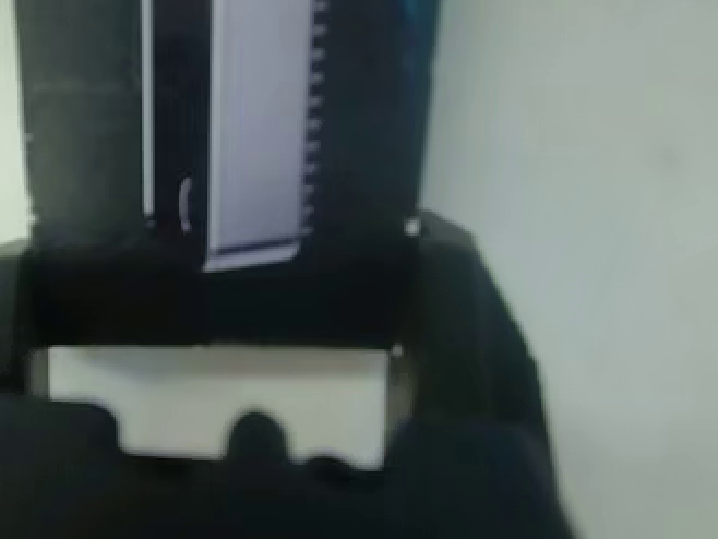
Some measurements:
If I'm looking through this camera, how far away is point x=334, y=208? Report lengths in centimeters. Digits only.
9.4
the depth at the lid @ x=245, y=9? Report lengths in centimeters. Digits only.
8.4
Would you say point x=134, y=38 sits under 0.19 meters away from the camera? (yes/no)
yes
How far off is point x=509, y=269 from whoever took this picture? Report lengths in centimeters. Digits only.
13.5
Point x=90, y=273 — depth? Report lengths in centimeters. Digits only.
9.0
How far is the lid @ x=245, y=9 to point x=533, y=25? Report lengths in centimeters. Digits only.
7.4
